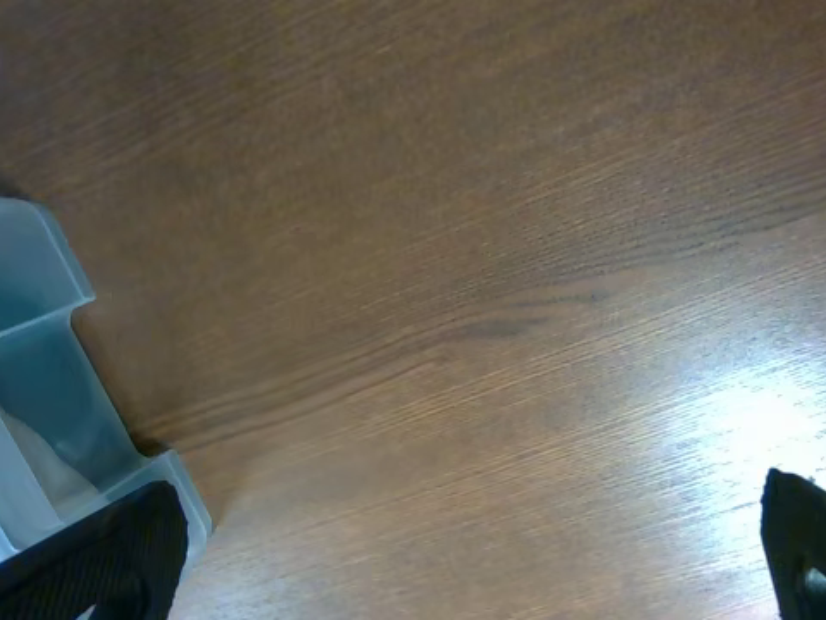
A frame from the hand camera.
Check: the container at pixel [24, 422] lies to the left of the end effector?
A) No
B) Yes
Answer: B) Yes
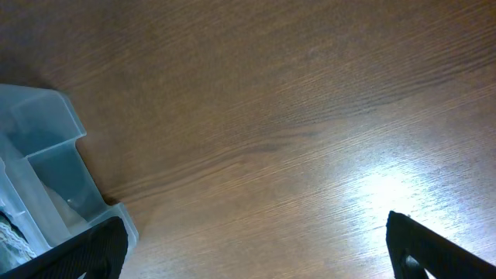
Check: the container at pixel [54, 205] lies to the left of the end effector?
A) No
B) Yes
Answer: B) Yes
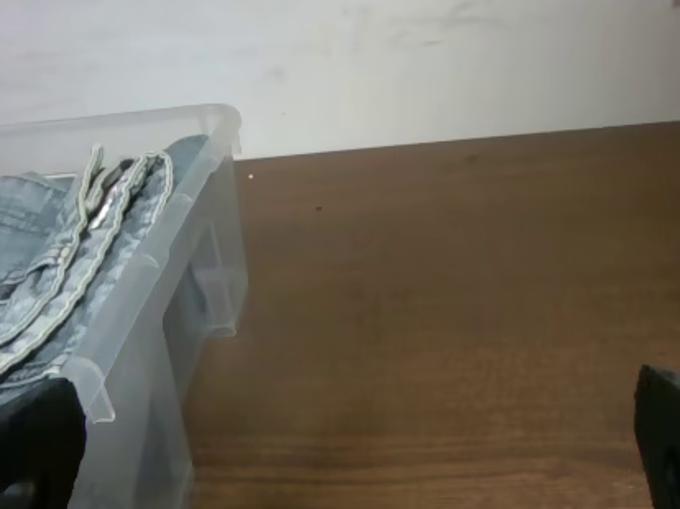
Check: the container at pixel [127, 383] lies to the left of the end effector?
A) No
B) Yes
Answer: B) Yes
